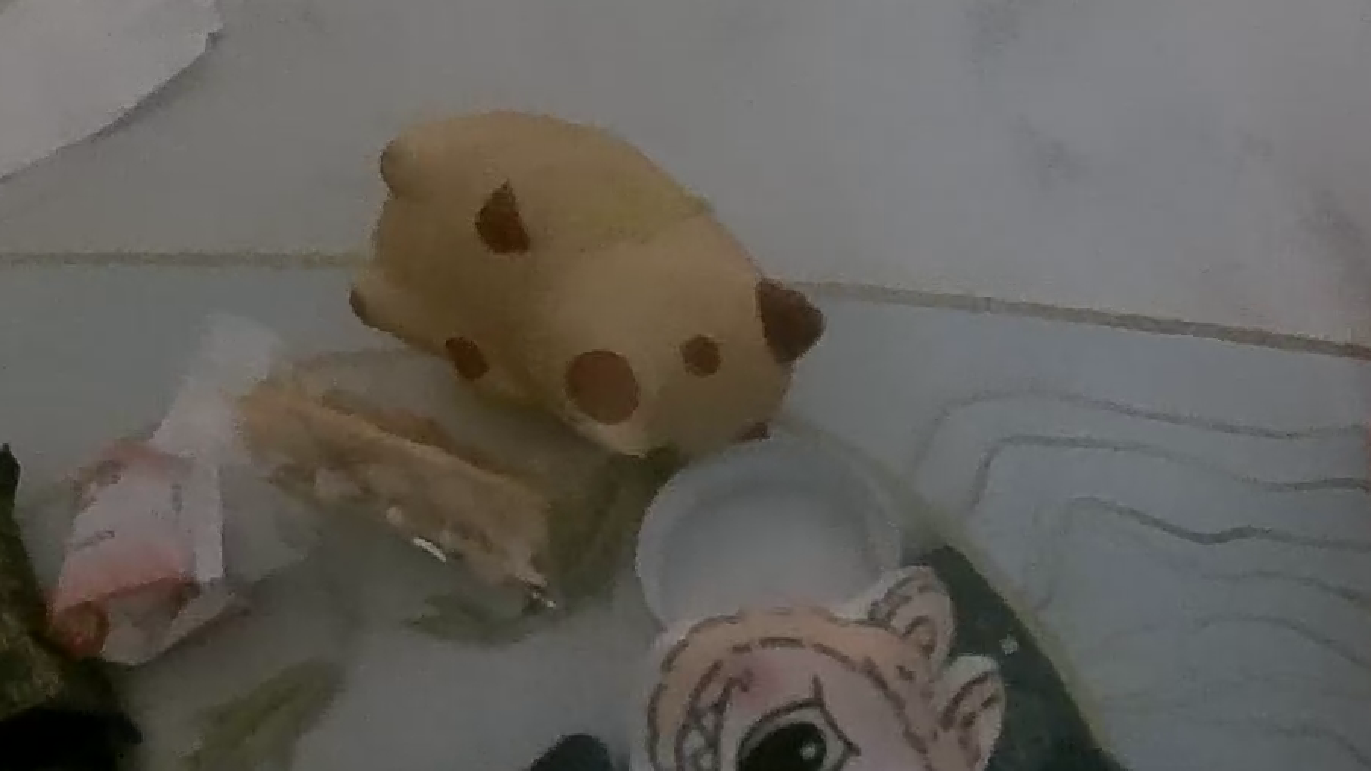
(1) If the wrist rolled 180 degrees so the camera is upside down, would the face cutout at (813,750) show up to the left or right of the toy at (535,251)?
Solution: left
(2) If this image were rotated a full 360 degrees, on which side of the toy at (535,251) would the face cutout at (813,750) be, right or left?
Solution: right
